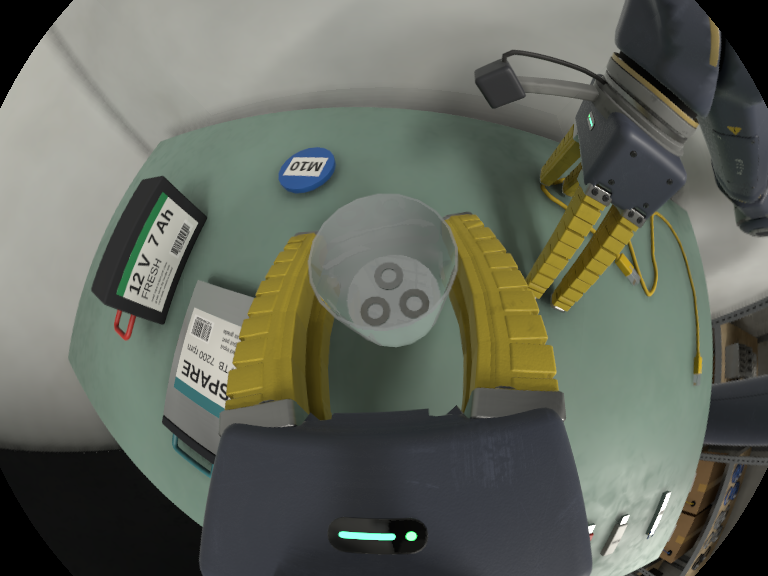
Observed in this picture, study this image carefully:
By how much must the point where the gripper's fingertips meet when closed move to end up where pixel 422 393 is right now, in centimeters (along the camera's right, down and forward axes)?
(2.9, 10.0, 4.1)

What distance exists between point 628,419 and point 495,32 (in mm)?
452

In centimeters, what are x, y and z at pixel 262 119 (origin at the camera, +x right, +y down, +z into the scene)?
(-20.8, -28.9, 33.7)

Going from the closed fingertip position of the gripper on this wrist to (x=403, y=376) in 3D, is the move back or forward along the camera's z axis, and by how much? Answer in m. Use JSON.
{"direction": "forward", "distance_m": 0.047}

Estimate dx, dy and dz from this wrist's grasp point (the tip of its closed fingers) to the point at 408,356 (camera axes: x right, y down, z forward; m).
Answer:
(0.018, 0.071, 0.052)

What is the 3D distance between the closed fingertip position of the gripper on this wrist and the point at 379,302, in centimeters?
3.5

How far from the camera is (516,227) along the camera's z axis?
0.225m

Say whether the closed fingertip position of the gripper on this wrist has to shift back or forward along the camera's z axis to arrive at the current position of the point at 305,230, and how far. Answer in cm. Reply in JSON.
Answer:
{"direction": "forward", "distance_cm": 10.0}

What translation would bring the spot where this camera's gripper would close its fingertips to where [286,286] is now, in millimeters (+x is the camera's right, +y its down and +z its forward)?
(-42, 16, -45)

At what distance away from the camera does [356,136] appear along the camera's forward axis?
28.7cm

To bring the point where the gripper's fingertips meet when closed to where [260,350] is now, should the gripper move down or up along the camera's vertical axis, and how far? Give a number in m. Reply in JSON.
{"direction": "down", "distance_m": 0.038}

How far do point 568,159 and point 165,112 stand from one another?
0.779m

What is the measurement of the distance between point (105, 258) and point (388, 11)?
0.438 meters

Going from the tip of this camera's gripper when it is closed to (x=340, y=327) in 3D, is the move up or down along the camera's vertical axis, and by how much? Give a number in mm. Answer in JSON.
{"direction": "down", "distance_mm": 50}

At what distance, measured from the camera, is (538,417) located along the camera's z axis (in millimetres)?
45

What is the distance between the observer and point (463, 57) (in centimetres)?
22.1

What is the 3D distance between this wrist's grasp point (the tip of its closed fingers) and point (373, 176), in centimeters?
15.5

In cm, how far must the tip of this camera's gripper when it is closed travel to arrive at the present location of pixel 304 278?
5.5

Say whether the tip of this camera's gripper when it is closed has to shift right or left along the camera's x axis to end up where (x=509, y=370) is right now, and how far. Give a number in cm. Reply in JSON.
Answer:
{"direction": "right", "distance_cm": 3.2}

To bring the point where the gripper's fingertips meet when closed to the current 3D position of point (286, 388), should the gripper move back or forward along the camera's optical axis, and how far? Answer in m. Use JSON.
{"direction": "back", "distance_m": 0.080}
